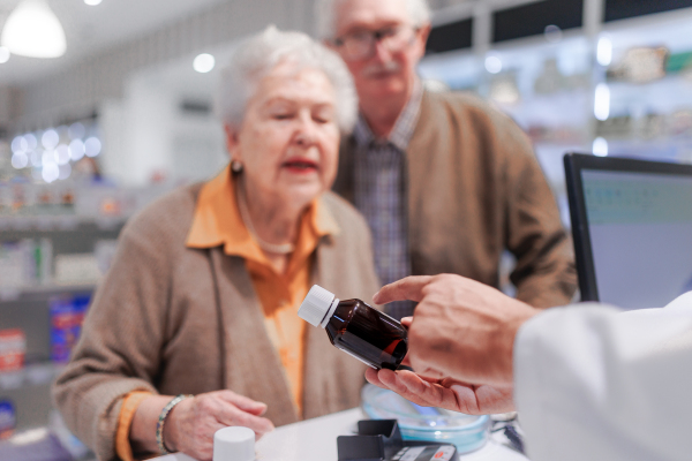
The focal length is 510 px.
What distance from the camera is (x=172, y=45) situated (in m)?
7.57

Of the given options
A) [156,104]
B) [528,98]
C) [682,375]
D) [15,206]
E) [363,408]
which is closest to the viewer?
[682,375]

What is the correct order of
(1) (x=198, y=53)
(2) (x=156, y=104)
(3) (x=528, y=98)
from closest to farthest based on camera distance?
(3) (x=528, y=98), (1) (x=198, y=53), (2) (x=156, y=104)

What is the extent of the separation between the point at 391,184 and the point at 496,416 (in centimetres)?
87

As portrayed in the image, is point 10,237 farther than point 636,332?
Yes

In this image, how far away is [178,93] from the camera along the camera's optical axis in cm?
944

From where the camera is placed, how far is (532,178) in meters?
1.63

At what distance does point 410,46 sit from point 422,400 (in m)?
1.25

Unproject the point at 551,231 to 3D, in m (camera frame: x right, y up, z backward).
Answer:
(0.64, 0.00, -1.58)

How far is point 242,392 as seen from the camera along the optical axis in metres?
1.16

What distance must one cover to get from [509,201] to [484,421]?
0.87m

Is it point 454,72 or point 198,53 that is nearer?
point 454,72

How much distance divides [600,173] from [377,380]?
0.56 metres

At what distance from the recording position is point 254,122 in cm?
125

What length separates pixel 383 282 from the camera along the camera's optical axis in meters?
1.66

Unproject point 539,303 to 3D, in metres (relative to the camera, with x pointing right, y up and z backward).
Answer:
(0.52, -0.20, -1.36)

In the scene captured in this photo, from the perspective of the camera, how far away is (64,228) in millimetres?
3332

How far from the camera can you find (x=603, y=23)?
124 inches

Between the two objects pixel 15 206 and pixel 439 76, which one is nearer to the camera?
pixel 15 206

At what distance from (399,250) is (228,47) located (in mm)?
5832

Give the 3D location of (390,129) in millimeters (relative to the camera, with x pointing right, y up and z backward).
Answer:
(149, 338, -1703)

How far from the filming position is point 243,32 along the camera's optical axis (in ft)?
21.4

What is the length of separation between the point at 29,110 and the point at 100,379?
1088 cm
